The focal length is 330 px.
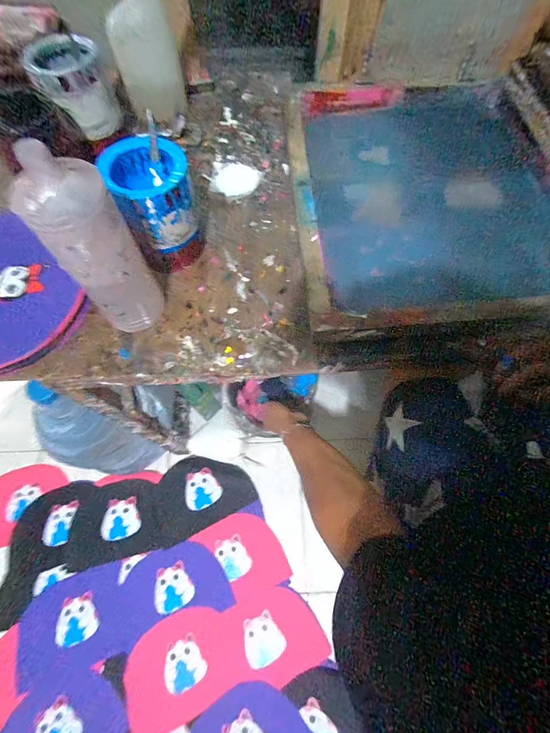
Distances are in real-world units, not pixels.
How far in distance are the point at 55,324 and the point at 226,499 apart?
2.270 feet

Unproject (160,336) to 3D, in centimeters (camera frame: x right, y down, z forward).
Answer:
(-16.3, -4.3, 47.2)

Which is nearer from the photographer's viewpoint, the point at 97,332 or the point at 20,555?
the point at 97,332

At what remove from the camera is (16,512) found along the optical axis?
942mm

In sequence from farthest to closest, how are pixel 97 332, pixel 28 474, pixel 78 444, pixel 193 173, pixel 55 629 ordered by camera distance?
pixel 28 474 > pixel 55 629 > pixel 78 444 > pixel 193 173 > pixel 97 332

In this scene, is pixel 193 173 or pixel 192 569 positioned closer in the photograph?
pixel 193 173

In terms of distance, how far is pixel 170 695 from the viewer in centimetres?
78.2

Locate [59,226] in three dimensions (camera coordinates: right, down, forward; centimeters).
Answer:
(-19.6, -12.7, 30.3)

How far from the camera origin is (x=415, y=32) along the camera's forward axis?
2.305 ft

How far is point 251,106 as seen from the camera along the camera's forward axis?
2.223ft

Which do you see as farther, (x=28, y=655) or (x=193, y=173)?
(x=28, y=655)

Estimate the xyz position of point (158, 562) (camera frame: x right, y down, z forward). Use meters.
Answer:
(-0.313, 0.528, 0.894)

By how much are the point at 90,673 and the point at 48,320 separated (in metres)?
0.900

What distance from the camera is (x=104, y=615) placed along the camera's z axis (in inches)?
33.76

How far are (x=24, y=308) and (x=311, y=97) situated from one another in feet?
2.093

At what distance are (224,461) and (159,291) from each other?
2.082 feet

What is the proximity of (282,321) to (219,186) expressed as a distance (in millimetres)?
300

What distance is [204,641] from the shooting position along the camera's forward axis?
2.732 ft

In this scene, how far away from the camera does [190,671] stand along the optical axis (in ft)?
2.631

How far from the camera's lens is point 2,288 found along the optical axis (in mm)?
480

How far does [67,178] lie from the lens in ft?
0.973

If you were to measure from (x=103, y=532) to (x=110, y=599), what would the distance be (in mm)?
163

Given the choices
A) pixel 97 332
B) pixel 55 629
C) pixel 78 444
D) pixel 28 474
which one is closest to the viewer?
pixel 97 332
